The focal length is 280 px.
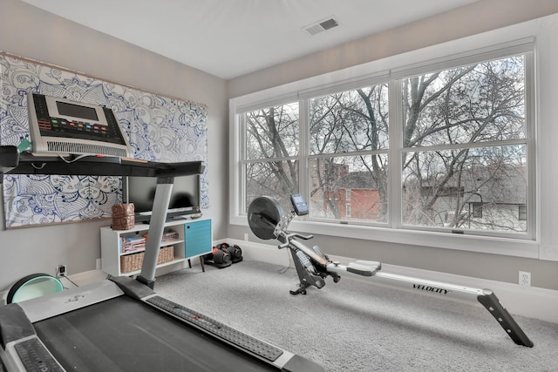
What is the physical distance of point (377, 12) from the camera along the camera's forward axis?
2.81 metres

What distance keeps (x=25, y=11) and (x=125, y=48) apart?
88 centimetres

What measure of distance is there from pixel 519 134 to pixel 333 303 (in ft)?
7.49

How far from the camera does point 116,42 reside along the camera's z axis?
10.6 ft

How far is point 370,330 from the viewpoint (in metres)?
2.20

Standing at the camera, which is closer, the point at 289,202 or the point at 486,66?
the point at 486,66

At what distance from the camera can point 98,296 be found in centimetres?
188

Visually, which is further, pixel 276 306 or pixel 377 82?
pixel 377 82

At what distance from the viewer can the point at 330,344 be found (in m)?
2.01

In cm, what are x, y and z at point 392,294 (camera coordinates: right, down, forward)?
(116, 111, 290)

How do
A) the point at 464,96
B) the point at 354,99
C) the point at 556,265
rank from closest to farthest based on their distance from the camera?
the point at 556,265
the point at 464,96
the point at 354,99

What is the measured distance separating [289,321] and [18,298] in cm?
223

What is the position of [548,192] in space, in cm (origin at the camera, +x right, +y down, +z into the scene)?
(222, 6, 233)

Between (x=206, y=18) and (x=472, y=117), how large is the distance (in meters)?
2.84

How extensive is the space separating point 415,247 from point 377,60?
2095mm

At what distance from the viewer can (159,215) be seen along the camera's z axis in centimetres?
195

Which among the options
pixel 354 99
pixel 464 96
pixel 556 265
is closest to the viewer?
pixel 556 265

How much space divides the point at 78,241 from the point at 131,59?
215 centimetres

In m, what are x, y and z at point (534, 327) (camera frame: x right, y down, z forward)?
(2.03, 1.12, 2.25)

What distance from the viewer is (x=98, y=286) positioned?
202cm

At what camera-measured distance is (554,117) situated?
2.30 metres

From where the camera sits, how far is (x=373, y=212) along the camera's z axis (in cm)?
334

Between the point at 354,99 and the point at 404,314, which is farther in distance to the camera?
the point at 354,99
